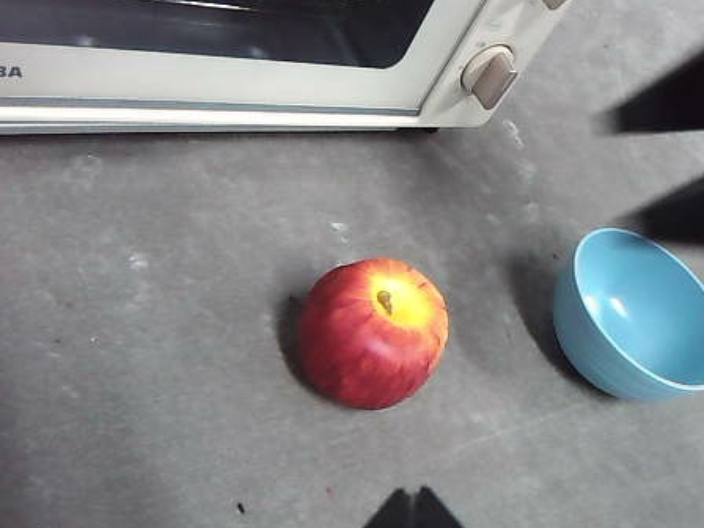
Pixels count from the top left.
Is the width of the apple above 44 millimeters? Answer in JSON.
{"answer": true}
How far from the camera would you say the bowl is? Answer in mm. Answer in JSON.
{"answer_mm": 506}
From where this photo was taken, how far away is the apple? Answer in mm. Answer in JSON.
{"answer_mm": 335}
